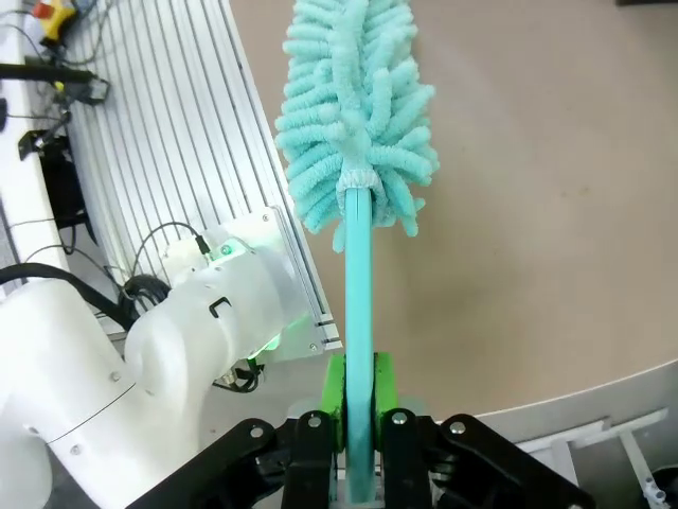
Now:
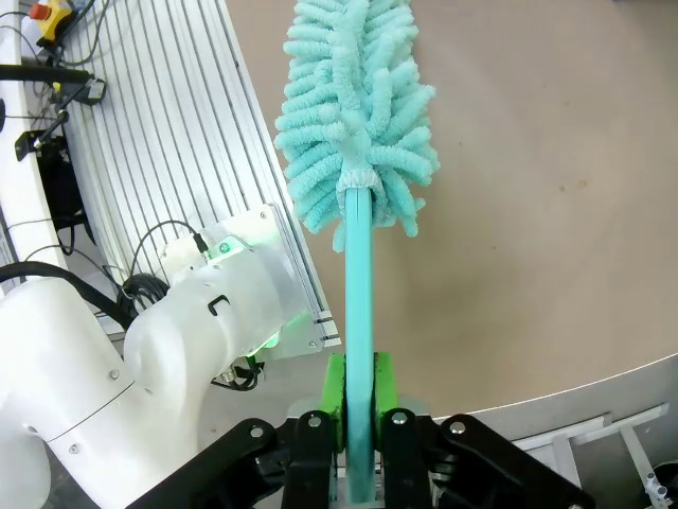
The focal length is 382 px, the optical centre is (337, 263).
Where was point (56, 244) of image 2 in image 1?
[58, 244]
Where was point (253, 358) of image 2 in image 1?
[254, 361]
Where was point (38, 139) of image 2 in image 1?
[41, 139]
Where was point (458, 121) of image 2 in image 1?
[460, 125]
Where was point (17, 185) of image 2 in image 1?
[19, 184]
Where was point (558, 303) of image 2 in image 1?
[559, 308]
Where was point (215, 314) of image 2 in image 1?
[216, 316]
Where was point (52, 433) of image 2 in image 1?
[53, 434]
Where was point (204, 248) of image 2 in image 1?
[206, 250]
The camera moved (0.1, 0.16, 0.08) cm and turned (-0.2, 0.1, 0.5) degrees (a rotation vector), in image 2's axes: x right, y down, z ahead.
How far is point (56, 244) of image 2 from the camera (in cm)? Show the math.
Same point in image 1: (58, 244)
Lens distortion: too large to triangulate
Estimated depth ≈ 57.7 cm
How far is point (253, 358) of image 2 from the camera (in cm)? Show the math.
Same point in image 1: (254, 361)
Lens distortion: small
Corrected for the turn = (254, 361) rotated by (0.2, -0.1, -0.5) degrees = (254, 360)
Disparity in y = 360 − 358 = 2 px, too small to triangulate
Estimated depth ≈ 63.4 cm
